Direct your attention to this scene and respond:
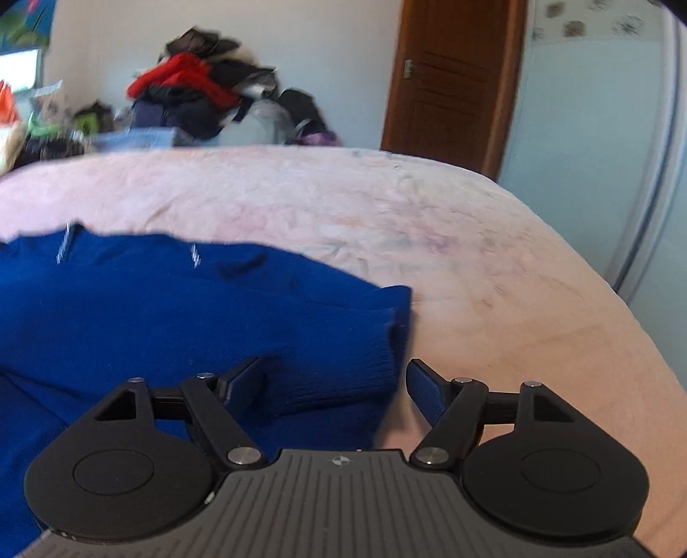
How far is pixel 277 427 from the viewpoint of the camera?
11.4 centimetres

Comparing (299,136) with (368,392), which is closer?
(368,392)

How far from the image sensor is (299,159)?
1.669 feet

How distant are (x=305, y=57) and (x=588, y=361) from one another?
7.630 ft

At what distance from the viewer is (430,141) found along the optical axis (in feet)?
6.872

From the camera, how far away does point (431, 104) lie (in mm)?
1944

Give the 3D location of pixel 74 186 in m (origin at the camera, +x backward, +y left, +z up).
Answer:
(-0.367, 0.430, 0.163)

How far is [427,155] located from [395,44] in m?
0.873

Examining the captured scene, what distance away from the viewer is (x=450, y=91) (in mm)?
1876

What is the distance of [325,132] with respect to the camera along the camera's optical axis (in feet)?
6.217

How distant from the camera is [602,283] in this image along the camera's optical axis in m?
0.263

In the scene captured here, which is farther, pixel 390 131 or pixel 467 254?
pixel 390 131

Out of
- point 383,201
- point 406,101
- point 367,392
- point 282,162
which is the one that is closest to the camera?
point 367,392

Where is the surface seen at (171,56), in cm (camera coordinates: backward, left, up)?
(-132.6, 98.7, 135.3)

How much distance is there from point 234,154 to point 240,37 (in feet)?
6.430

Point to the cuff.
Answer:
(361,369)

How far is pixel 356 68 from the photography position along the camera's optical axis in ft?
6.044

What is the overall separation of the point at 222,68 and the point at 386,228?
181.3 centimetres
